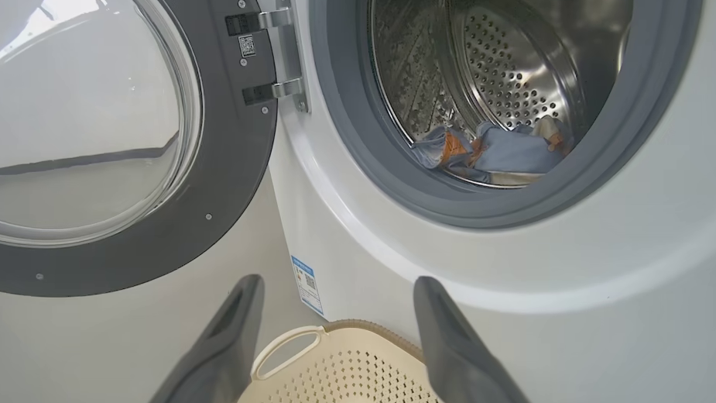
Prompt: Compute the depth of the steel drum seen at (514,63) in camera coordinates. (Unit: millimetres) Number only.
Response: 599

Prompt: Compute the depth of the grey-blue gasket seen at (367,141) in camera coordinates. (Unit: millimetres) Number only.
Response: 439

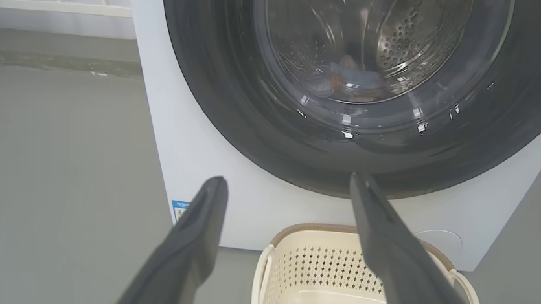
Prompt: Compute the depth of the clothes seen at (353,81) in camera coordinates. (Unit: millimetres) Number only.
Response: 419

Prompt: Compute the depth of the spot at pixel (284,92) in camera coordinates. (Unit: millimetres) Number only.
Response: 431

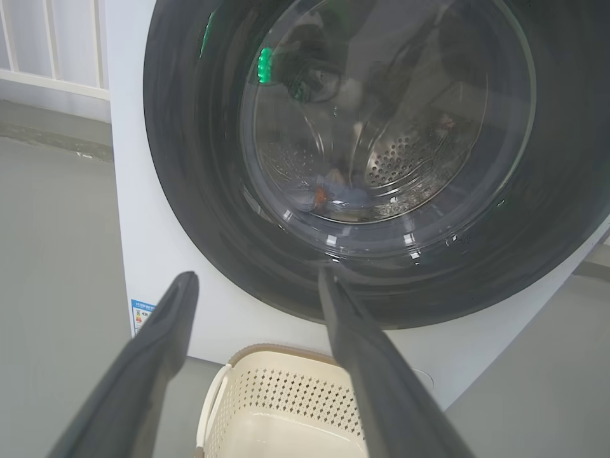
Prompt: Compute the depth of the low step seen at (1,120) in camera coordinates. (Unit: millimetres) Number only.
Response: 966

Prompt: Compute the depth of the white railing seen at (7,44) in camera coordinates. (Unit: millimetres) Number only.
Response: 926

